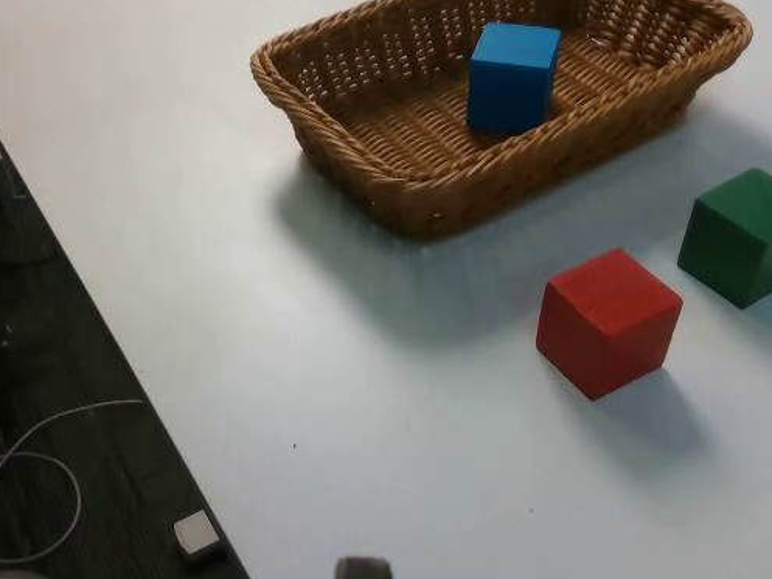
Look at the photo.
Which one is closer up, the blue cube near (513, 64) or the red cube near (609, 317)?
The red cube
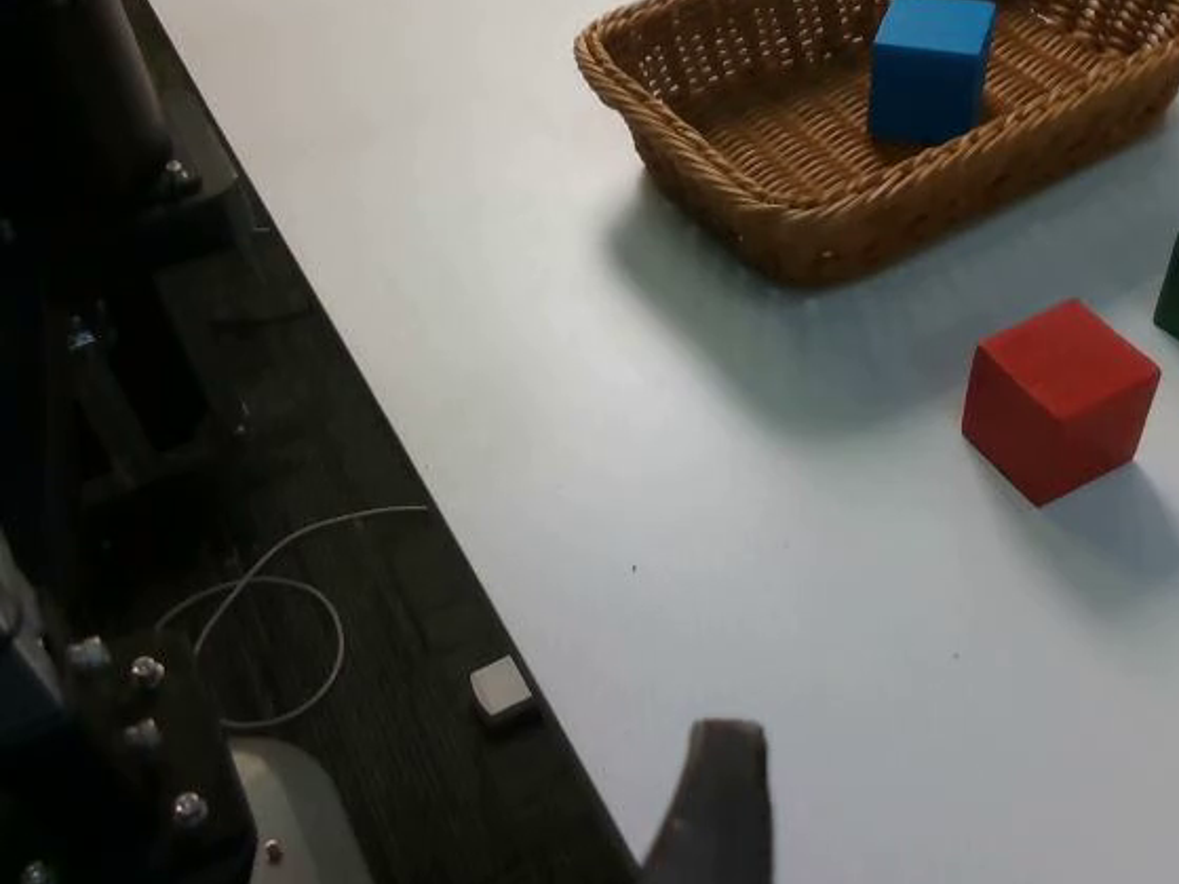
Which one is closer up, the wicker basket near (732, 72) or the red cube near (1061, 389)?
The red cube
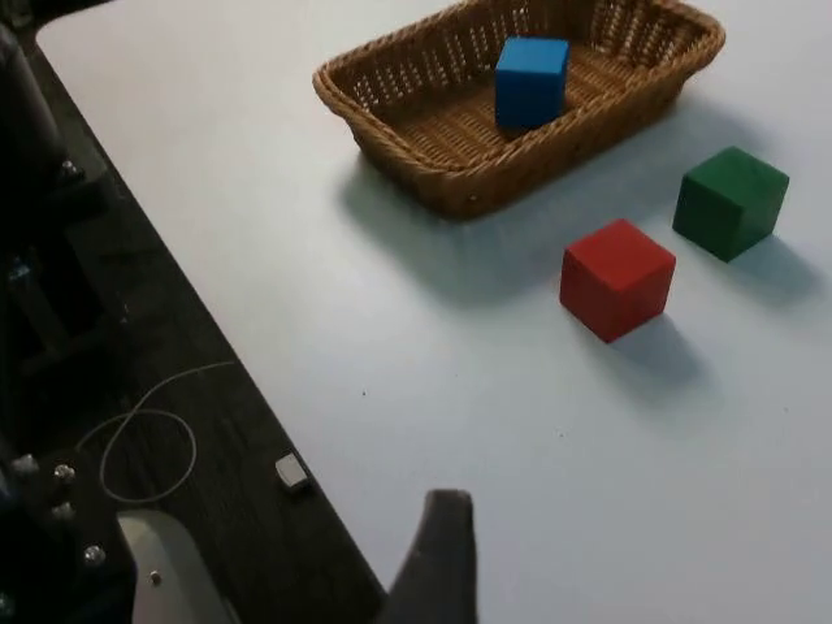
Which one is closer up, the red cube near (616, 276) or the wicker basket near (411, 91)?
The red cube
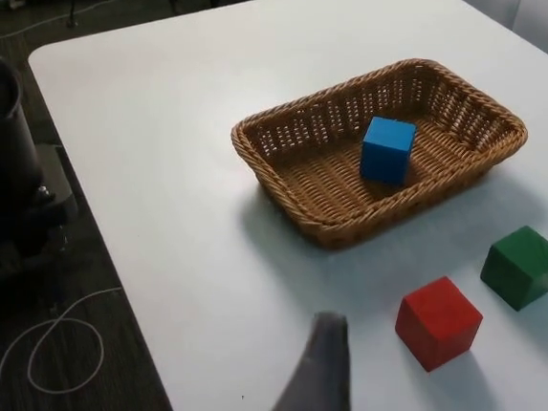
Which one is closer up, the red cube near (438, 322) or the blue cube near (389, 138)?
The red cube
